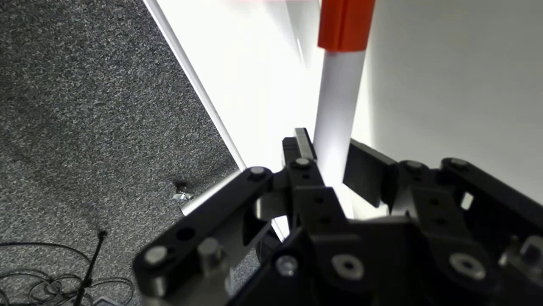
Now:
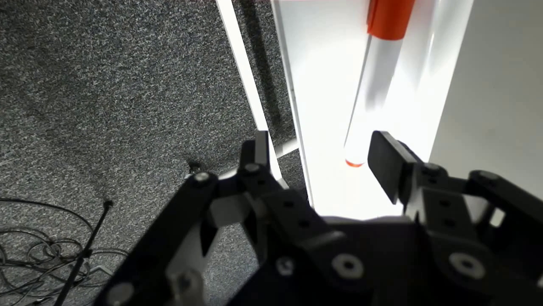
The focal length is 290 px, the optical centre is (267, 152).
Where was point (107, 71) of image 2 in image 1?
[85, 109]
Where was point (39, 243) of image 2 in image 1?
[39, 282]
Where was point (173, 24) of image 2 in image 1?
[140, 58]
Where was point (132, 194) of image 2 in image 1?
[125, 221]
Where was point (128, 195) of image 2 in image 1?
[120, 223]
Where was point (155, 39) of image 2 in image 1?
[126, 74]
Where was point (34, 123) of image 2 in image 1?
[21, 167]
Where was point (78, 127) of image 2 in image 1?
[64, 165]
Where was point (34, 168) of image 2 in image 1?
[26, 210]
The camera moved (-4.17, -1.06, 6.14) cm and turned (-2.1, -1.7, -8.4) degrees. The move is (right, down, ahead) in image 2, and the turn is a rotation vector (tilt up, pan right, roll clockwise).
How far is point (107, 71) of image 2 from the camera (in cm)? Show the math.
Same point in image 1: (85, 109)
Lens distortion: small
Without the rotation = (85, 109) rotated by (2.1, 1.7, 8.4) degrees = (104, 74)
Parallax in x = 104 - 107 = -3 px, too small to triangulate
Estimated depth: about 71.6 cm
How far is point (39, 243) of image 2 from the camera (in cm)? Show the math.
Same point in image 1: (39, 282)
Lens distortion: small
Without the rotation = (39, 282) rotated by (2.1, 1.7, 8.4) degrees = (40, 234)
Parallax in y = 234 - 243 = -9 px, too small to triangulate
Estimated depth: about 92.6 cm
